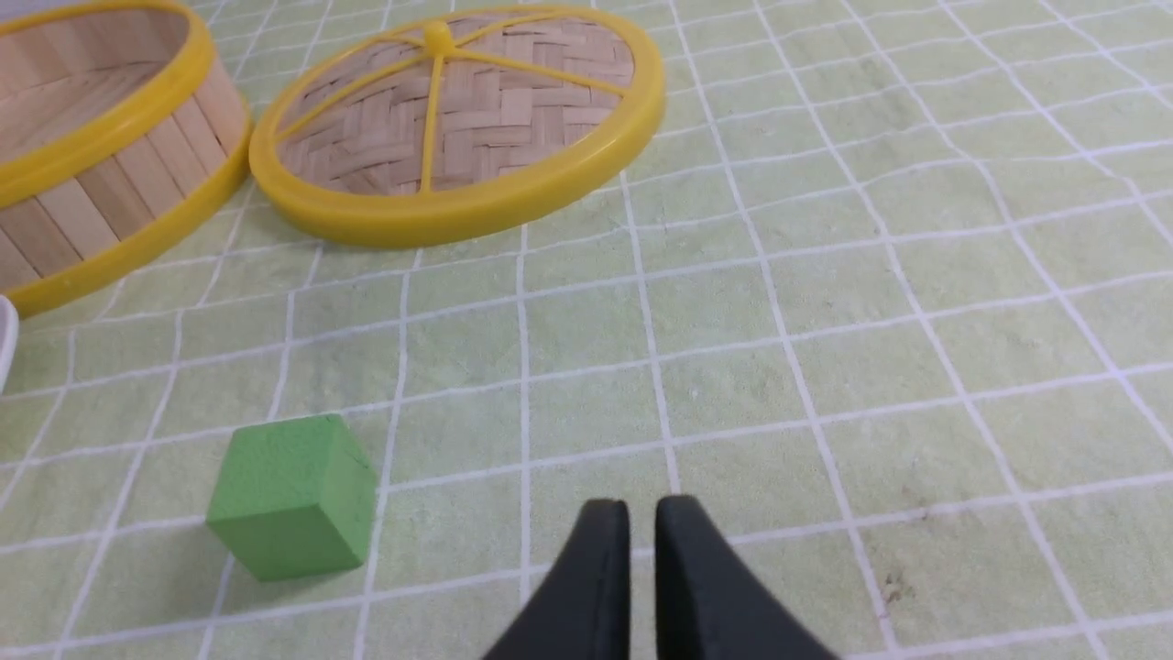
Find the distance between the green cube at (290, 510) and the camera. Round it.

24 cm

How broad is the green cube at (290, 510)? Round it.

5 cm

